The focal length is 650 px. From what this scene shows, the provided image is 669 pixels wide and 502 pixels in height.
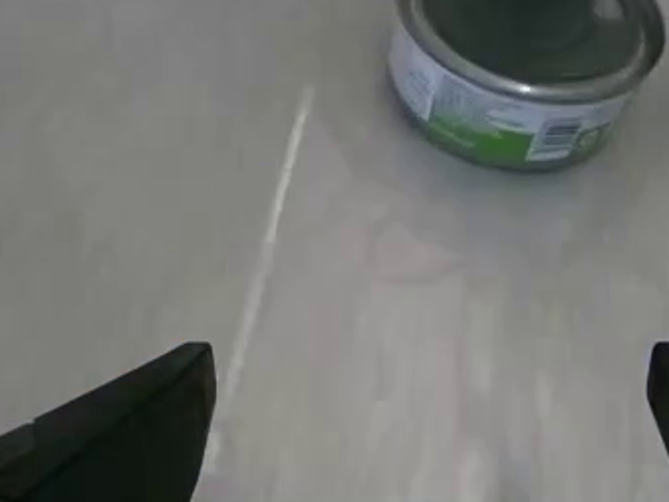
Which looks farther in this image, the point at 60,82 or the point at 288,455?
the point at 60,82

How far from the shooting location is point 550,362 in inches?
6.81

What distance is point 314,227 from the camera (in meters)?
0.194

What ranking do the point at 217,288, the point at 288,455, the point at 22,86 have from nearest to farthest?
the point at 288,455
the point at 217,288
the point at 22,86

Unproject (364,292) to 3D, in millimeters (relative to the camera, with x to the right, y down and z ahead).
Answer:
(9, 12, 182)

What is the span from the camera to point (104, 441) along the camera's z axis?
74mm

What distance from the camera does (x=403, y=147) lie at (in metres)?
0.212

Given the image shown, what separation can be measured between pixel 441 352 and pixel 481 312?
18 mm

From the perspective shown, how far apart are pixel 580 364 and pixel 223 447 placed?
9.7cm

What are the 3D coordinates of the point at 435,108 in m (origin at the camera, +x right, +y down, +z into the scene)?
(0.032, -0.045, 0.202)

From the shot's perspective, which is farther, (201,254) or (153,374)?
(201,254)

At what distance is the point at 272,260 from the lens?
0.186m

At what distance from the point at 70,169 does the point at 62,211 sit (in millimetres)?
16

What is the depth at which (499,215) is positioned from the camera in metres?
0.199

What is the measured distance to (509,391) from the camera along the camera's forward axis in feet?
0.550

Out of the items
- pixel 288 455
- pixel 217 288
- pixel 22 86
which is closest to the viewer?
pixel 288 455

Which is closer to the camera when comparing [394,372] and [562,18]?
[394,372]

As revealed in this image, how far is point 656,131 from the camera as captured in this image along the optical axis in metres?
0.223

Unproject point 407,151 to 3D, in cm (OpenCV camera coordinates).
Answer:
(2.5, -3.3, 21.1)

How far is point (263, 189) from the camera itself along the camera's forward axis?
7.88 inches

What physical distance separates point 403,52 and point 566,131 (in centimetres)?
5.7

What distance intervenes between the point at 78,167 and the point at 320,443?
11.3 cm

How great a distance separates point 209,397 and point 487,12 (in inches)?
5.91
